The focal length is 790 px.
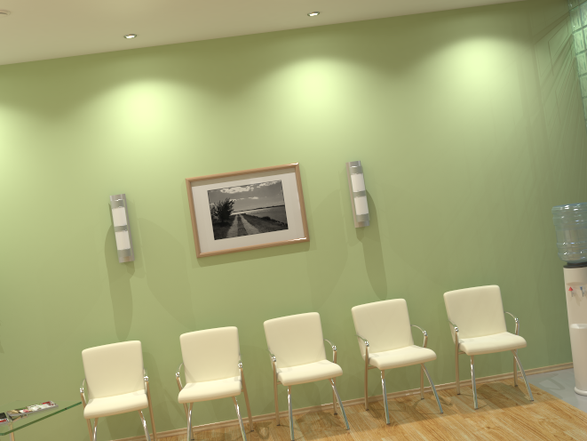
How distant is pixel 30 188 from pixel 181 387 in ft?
6.94

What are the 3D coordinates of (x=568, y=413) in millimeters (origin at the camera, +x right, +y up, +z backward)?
(2040, -1430, -5911)

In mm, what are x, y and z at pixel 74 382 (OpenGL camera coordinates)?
(-1871, -1381, -6726)

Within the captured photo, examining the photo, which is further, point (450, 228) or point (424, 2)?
point (450, 228)

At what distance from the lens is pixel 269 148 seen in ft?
22.6

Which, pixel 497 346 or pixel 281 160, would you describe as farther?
pixel 281 160

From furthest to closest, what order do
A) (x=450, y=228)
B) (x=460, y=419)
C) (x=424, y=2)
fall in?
1. (x=450, y=228)
2. (x=424, y=2)
3. (x=460, y=419)

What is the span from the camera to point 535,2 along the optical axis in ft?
23.4

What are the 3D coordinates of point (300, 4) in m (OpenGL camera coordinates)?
(0.05, 1.67, -6.05)

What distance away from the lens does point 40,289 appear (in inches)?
263

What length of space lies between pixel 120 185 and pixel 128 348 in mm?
1388

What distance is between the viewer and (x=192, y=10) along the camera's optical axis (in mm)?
5761

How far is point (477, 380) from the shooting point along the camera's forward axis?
23.3ft

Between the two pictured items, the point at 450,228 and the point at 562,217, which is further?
the point at 450,228

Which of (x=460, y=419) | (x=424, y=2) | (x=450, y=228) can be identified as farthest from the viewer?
(x=450, y=228)

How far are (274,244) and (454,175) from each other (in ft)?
5.66

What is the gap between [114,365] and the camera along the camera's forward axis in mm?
6573

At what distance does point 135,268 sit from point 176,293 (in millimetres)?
415

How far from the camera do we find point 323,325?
274 inches

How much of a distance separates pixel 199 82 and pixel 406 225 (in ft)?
7.27

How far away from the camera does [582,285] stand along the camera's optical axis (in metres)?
6.27

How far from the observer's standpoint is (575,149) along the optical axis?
23.6 feet

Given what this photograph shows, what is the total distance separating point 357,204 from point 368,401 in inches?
68.3
